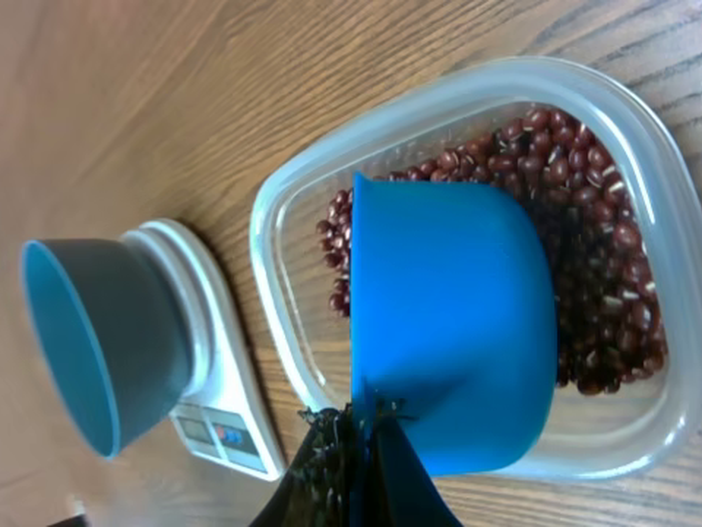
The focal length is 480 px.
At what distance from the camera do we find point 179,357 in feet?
1.123

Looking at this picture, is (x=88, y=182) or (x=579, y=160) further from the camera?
(x=88, y=182)

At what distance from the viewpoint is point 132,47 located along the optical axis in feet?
1.279

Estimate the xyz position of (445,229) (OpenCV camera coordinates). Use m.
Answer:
(0.024, -0.009, 0.118)

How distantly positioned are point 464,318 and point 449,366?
0.012 meters

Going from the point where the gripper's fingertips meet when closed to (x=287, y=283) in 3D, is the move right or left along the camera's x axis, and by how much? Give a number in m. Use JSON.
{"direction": "left", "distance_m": 0.031}

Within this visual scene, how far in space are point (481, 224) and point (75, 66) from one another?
19.95 inches

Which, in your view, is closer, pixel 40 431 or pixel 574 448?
pixel 574 448

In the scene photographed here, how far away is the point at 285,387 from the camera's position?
1.153 ft

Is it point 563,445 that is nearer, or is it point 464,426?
point 464,426

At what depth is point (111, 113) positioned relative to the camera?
17.54 inches

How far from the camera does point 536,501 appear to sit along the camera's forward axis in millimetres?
224

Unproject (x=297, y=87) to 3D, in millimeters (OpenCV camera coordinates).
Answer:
(-30, -100, 270)

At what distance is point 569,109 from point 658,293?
46mm

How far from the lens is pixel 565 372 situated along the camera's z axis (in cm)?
15.6

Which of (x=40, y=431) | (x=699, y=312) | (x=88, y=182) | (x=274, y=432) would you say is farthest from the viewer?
(x=40, y=431)

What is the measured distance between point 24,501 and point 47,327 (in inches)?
33.69

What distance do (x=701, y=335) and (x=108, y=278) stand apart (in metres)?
0.323

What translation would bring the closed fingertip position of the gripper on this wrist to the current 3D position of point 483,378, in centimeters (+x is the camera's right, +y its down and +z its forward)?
(2.7, -0.8, 1.2)

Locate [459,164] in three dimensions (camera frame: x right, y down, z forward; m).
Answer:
(0.039, -0.036, 0.169)

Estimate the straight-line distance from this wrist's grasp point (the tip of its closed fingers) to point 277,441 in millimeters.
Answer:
306

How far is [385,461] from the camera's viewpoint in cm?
7.0

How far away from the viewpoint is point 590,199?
0.455 ft

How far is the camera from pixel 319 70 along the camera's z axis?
25.5 cm

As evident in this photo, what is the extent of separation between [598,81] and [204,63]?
287mm

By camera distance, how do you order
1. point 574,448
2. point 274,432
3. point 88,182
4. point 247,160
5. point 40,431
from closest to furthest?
point 574,448, point 247,160, point 274,432, point 88,182, point 40,431

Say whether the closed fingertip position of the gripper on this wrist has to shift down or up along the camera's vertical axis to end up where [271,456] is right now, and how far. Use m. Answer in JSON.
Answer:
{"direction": "down", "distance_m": 0.114}
